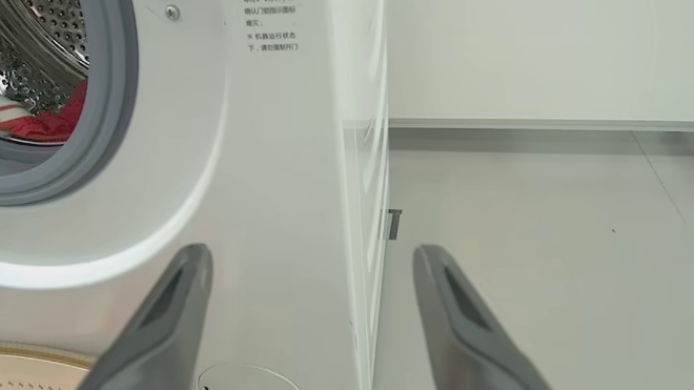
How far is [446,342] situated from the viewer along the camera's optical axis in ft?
0.284

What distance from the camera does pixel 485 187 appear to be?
2.874ft

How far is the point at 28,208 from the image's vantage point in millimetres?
379

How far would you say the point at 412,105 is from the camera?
36.07 inches

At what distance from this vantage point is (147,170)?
346 mm

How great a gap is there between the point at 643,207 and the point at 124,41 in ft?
2.567

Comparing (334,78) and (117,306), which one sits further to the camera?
(117,306)

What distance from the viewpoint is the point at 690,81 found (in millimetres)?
839

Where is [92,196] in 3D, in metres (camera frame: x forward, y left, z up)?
(0.366, 0.188, 0.000)

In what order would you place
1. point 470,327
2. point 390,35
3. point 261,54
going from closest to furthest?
point 470,327
point 261,54
point 390,35

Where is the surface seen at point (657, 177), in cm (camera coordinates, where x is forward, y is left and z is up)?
(88.4, -49.5, 2.8)

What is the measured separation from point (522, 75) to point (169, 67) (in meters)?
0.688

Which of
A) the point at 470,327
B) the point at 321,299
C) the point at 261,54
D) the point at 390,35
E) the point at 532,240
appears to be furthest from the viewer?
the point at 390,35

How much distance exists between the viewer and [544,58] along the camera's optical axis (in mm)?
842

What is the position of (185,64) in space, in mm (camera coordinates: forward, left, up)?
(299, 95, 77)

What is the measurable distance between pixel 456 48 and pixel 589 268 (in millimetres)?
382

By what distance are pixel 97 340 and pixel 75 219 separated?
0.122 metres

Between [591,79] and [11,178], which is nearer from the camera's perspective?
[11,178]

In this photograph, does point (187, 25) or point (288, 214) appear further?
point (288, 214)

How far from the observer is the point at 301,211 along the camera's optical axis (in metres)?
0.333

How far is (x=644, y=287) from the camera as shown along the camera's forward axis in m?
0.683

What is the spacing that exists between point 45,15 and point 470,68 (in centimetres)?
63.0

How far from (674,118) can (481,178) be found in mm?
311
